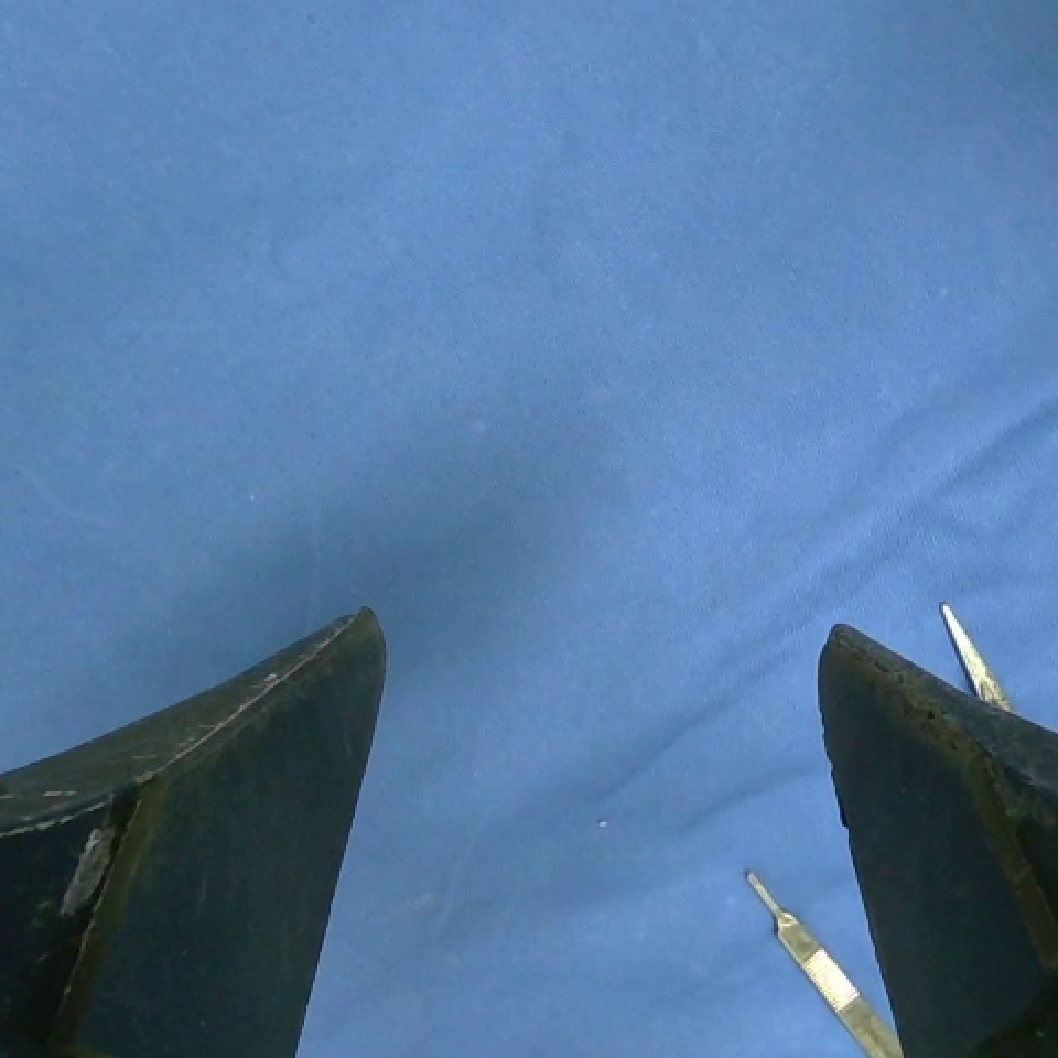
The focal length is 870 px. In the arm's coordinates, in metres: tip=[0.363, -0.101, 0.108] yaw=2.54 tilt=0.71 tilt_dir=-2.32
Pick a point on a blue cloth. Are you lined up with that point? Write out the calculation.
Blue cloth: at (629, 347)
Going straight down, the gripper lands at: (562, 551)
Gap right in the picture ~ 0.018 m
Gap up in the picture ~ 0.053 m
Picture right, in the arm's axes = (cos(yaw), sin(yaw)) = (cos(2.54), sin(2.54)) = (-0.824, 0.566)
Picture up, in the arm's axes = (-sin(yaw), cos(yaw)) = (-0.566, -0.824)
Move = gap right * picture right + gap up * picture up = 0.018 * (-0.824, 0.566) + 0.053 * (-0.566, -0.824) = (-0.045, -0.033) m
Goal = tip + move = (0.363, -0.101) + (-0.045, -0.033) = (0.318, -0.134) m
Length of the move = sqrt((-0.045)**2 + (-0.033)**2) = 0.056 m
Lined up (within 0.02 m)? 0.056 >= 0.02, so no
